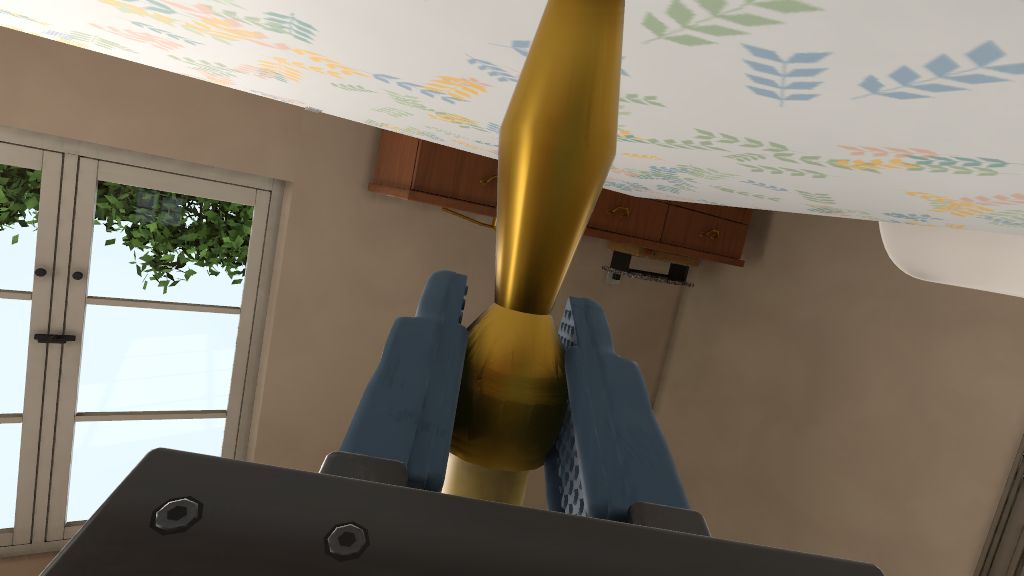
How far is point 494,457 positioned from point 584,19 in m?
0.096

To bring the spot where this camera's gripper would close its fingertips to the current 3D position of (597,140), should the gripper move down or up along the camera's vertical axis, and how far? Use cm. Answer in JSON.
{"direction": "up", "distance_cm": 4.3}

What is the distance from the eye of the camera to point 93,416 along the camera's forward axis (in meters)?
1.751

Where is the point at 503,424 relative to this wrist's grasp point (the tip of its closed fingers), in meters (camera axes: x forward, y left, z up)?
(-0.039, 0.001, -0.019)

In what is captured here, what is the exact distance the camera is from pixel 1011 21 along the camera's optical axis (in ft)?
0.651

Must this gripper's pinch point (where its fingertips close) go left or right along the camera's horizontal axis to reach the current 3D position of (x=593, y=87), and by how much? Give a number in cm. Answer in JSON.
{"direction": "right", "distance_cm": 1.8}

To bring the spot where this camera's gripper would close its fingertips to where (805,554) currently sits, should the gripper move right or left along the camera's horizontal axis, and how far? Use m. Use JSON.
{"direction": "right", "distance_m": 0.040}

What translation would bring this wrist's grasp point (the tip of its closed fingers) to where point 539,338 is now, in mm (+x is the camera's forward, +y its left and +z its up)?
(-34, -7, 0)

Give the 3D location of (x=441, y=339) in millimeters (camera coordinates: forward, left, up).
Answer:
(113, 15, -11)

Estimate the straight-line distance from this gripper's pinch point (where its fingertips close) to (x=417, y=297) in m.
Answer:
1.896

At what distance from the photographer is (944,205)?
590 mm

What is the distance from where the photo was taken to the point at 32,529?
5.729 ft

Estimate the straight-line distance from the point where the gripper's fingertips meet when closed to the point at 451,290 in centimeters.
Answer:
2.7

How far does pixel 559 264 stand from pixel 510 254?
11mm

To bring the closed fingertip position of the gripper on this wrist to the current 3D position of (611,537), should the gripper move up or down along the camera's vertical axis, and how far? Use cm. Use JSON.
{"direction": "down", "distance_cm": 2.0}

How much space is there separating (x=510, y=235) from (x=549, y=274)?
0.013 m

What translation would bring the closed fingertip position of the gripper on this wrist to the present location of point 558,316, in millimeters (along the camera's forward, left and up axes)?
(2223, -214, -120)

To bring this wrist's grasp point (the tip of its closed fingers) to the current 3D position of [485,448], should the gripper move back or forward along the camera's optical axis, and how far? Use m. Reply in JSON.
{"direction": "back", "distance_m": 0.037}

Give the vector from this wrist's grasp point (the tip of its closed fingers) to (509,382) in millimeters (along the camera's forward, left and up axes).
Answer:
(-41, 0, -9)

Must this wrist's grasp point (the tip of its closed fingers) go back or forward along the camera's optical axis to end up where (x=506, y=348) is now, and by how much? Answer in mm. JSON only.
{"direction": "back", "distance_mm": 37}
